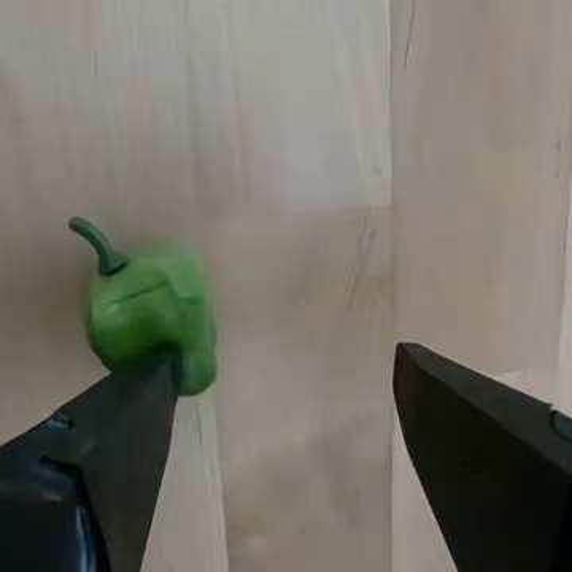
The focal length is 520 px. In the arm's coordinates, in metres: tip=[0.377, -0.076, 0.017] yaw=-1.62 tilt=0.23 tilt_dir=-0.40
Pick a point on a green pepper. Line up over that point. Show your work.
Green pepper: at (150, 318)
Spot straight below the gripper: (261, 351)
Error right in the picture: about -0.026 m
Error up in the picture: about 0.014 m
Picture right, in the arm's axes = (cos(yaw), sin(yaw)) = (cos(-1.62), sin(-1.62)) = (-0.049, -0.999)
Picture up, in the arm's axes = (-sin(yaw), cos(yaw)) = (0.999, -0.049)
Move = error right * picture right + error up * picture up = -0.026 * (-0.049, -0.999) + 0.014 * (0.999, -0.049) = (0.015, 0.025) m
Goal = tip + move = (0.377, -0.076) + (0.015, 0.025) = (0.392, -0.051) m
Length of the move = sqrt(0.015^2 + 0.025^2) = 0.029 m
Lined up already (within 0.02 m)? 0.029 >= 0.02, so no
